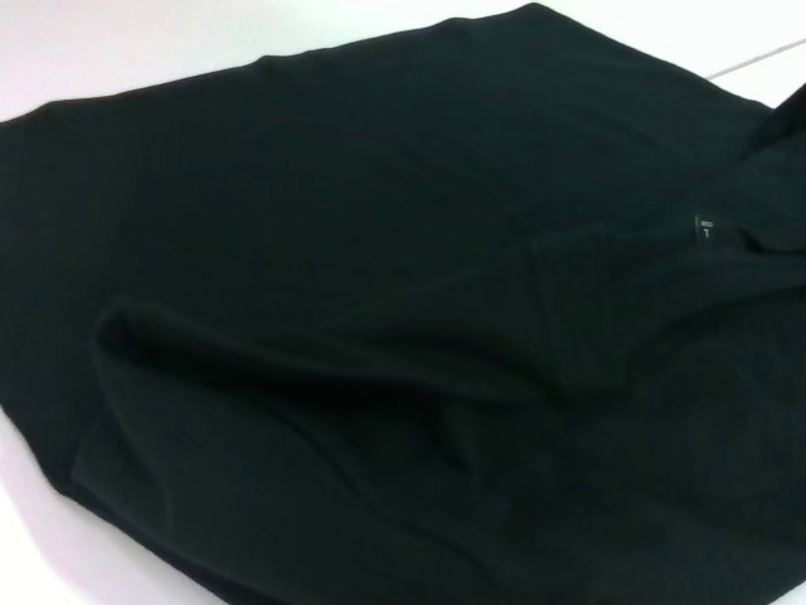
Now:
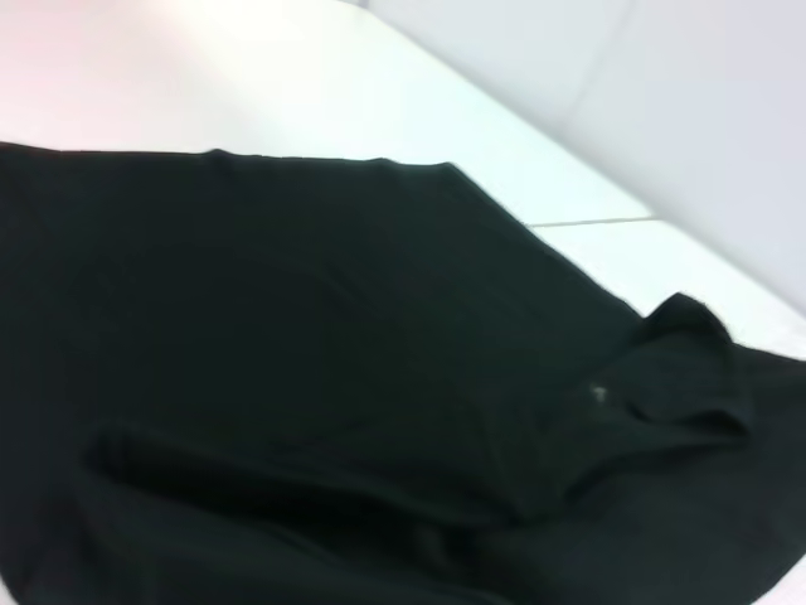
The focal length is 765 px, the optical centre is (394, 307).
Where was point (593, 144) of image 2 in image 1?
out of view
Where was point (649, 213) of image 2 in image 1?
out of view
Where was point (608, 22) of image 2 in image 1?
out of view
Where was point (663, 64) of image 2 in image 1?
out of view
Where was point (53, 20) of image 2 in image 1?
[145, 23]
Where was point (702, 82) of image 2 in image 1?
out of view
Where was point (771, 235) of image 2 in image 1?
out of view
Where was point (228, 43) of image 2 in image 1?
out of view
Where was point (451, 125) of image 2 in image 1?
out of view
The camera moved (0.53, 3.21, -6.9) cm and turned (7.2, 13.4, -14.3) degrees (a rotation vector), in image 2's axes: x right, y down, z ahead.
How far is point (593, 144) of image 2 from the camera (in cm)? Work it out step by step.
In image 1: out of view, so can't triangulate
Depth ≈ 99.3 cm
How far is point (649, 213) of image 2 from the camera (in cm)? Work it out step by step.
In image 1: out of view, so can't triangulate
Depth ≈ 95.1 cm
